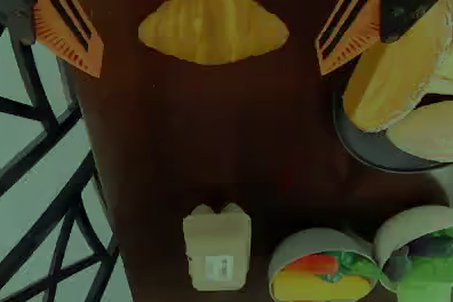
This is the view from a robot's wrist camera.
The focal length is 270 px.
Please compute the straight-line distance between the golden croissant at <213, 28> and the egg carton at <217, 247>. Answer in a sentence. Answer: The egg carton at <217, 247> lies at a distance from the golden croissant at <213, 28> of about 282 mm.
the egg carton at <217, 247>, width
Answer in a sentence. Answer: The width across the egg carton at <217, 247> works out to 91 mm.
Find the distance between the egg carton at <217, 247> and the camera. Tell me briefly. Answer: The depth of the egg carton at <217, 247> is 376 mm.
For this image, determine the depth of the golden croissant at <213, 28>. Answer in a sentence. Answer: Looking through the camera, the golden croissant at <213, 28> is about 245 mm away.
